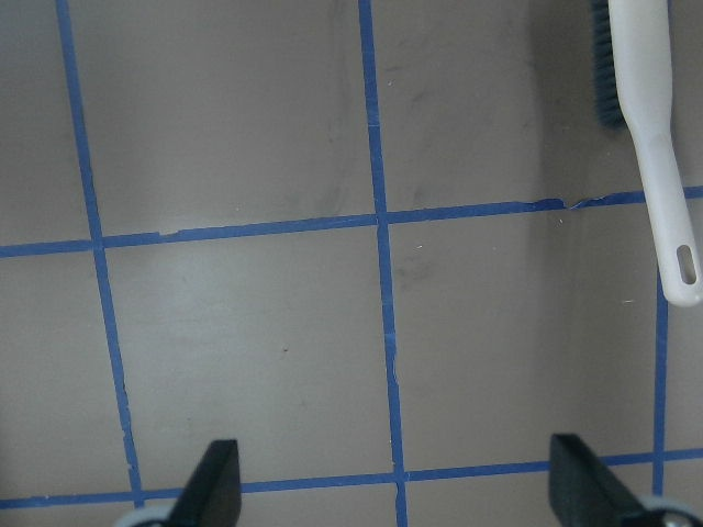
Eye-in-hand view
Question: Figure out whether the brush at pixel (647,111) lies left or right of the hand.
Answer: right

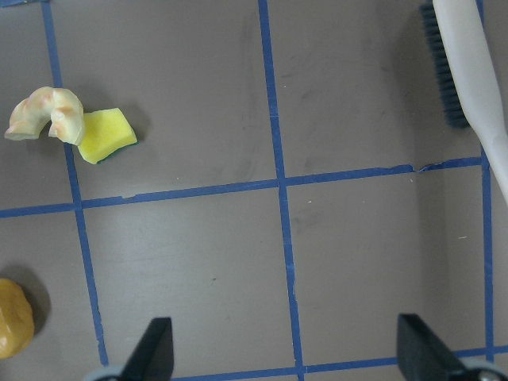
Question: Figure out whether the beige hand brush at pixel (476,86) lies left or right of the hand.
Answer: right

